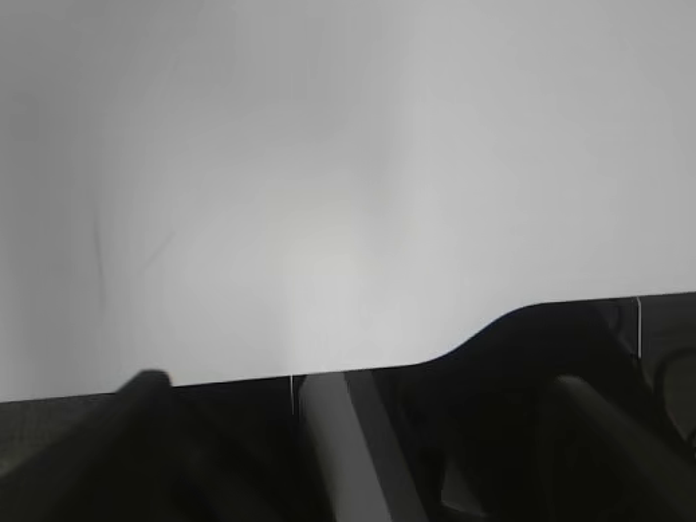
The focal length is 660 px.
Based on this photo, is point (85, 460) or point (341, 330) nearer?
point (85, 460)

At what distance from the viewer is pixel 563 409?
10.9 centimetres

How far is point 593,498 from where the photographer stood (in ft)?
0.325

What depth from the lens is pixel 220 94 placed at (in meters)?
0.268

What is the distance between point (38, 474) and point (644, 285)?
0.936ft

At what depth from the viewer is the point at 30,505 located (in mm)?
78

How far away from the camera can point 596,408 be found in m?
0.106

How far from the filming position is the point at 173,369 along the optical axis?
0.954 feet

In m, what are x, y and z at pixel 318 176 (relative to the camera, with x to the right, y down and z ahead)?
(-0.013, -0.036, 0.280)

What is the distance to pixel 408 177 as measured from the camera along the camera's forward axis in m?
0.285

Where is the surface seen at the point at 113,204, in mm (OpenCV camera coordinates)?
(-97, -23, 273)

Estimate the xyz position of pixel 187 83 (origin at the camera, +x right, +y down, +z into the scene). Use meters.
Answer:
(-0.065, -0.072, 0.266)

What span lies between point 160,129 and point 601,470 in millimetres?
222

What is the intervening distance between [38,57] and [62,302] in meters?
0.099

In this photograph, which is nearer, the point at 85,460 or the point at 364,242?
the point at 85,460

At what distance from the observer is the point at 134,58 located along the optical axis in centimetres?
26.1

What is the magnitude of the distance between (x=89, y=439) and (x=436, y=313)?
22.0 cm

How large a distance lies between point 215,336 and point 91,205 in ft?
0.246

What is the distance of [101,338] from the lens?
0.284 metres

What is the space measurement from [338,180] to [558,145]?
0.323 feet
